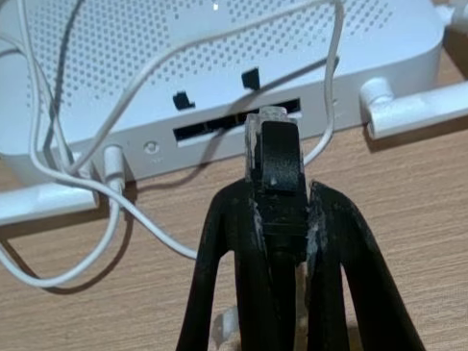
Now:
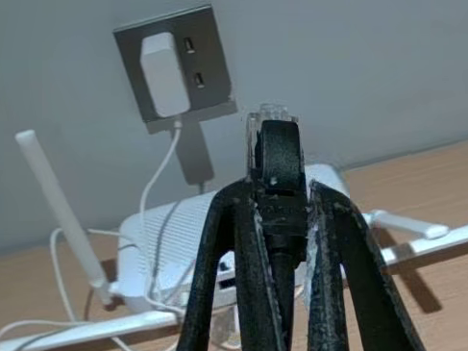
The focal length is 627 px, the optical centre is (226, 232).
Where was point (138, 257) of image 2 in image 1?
[26, 74]
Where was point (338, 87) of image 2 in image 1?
out of view
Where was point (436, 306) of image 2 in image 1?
out of view
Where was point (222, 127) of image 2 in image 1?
out of view
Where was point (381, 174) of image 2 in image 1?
out of view
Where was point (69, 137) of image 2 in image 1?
out of view
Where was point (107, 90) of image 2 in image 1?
out of view
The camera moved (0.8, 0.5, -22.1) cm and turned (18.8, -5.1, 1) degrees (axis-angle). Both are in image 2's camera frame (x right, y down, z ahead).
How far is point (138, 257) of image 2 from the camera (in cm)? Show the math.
Same point in image 1: (26, 74)
Lens distortion: small
Corrected for the turn = (26, 74) rotated by (-18.8, 5.1, -1) degrees = (90, 287)
Parallax in x = 90 − 138 = -48 px
Pixels from centre = 90 − 226 = -136 px
Depth = (focal length × move right − pixels from centre × move ahead) / parallax = (627 × 0.8 − (-136) × (-22.1)) / (-48) = (501.6 − 3005.6) / (-48) = -2504 / (-48) = 52.2 cm
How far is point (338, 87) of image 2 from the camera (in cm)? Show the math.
Same point in image 1: out of view, so can't triangulate
Depth ≈ 56.4 cm
